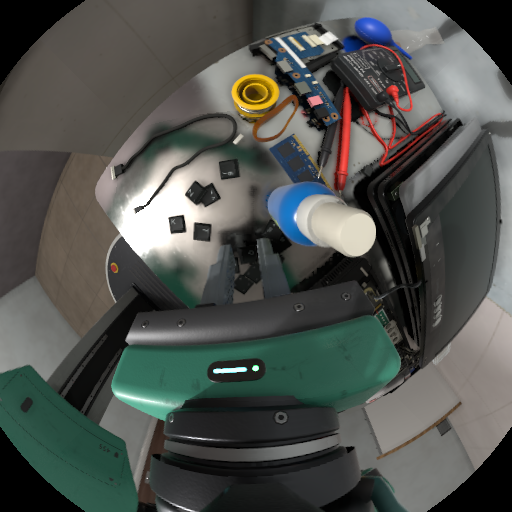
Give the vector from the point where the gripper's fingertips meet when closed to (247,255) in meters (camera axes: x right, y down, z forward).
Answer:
(0.001, 0.004, 0.018)

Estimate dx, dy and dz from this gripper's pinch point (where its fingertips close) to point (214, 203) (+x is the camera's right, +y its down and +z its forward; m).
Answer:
(-0.030, -0.045, 0.003)

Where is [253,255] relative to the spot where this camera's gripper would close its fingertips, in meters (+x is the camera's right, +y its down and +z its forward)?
(0.007, 0.004, 0.018)

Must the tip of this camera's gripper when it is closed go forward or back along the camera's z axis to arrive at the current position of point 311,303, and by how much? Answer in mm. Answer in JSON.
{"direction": "back", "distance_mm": 94}

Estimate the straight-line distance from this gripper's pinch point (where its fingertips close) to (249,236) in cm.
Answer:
2.1

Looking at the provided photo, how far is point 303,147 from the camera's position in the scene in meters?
0.149

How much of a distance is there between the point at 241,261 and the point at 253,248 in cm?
1.8

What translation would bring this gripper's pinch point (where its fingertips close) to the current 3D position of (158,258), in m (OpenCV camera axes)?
(-0.098, 0.007, 0.020)

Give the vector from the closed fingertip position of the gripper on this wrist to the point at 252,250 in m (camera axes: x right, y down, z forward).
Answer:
(0.006, -0.001, 0.016)

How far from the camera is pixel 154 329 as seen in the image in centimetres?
7.0

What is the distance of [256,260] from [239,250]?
20 mm

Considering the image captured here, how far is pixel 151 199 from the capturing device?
160 mm

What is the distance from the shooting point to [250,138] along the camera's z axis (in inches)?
5.80

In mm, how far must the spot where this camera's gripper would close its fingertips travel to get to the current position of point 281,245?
38

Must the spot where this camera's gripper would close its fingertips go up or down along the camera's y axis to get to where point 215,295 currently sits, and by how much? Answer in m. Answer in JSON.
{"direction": "down", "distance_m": 0.027}

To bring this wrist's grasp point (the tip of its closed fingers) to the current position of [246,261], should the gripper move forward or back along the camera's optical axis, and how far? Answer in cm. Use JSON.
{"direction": "forward", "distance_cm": 2.0}

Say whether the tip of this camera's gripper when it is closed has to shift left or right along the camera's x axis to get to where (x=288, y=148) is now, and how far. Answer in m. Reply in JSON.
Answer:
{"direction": "right", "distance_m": 0.039}

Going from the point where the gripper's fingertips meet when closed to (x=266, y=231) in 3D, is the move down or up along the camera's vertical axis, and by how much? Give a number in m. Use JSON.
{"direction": "up", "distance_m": 0.019}

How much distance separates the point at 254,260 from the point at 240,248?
18mm

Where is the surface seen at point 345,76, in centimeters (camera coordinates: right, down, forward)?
(9.0, -18.1, 10.8)
